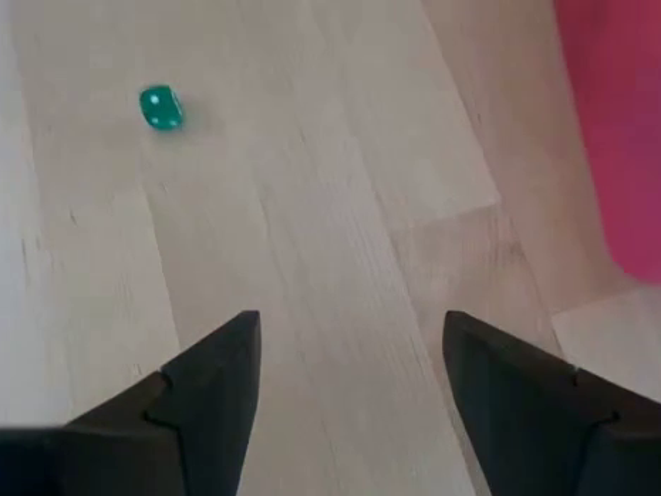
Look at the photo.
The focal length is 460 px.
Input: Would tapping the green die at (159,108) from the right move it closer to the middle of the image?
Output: no
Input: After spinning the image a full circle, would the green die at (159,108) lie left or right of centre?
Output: left
